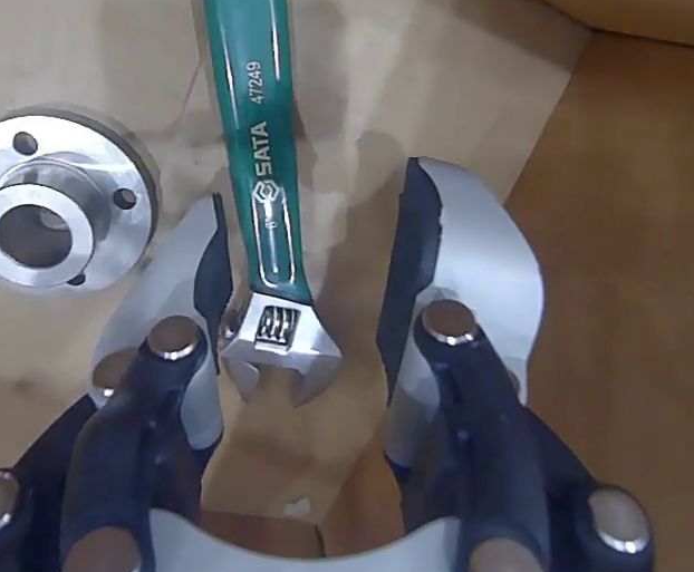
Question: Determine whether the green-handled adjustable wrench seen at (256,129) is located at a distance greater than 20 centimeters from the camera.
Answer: No

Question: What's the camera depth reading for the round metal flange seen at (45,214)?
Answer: 14.0 centimeters

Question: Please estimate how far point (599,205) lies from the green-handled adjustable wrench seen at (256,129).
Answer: 9.8 centimeters

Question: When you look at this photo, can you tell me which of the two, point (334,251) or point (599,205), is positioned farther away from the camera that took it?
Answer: Point (334,251)

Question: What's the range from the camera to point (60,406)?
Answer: 18.9 centimeters

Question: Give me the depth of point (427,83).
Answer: 15.8 centimeters

